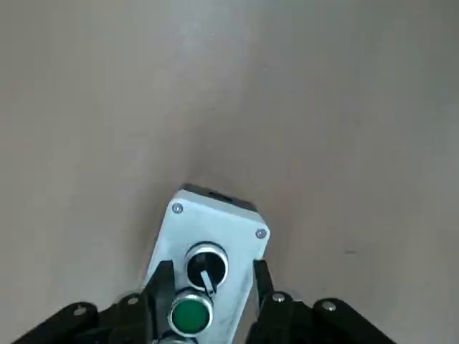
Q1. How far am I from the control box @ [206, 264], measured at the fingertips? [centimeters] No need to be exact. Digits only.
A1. 2

